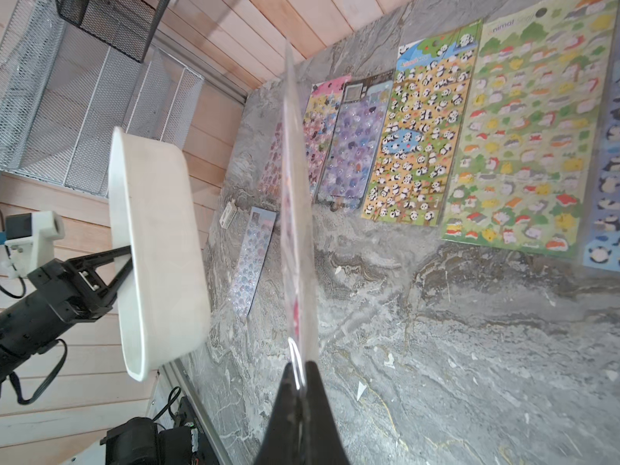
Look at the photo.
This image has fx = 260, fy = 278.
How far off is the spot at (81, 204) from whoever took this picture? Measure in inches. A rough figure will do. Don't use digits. twenty-three inches
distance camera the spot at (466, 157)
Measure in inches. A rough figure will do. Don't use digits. eleven inches
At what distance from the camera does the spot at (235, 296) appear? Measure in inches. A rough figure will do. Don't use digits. twenty-one inches
